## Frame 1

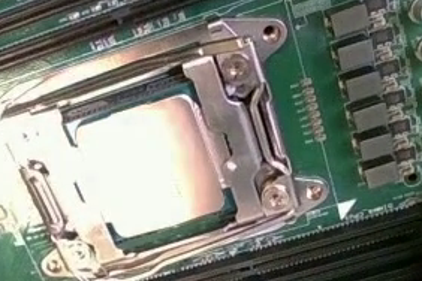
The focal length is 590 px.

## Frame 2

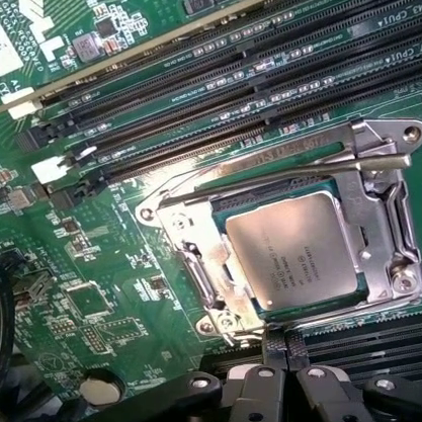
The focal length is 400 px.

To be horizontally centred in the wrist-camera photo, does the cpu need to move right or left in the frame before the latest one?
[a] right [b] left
a
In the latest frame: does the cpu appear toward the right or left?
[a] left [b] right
b
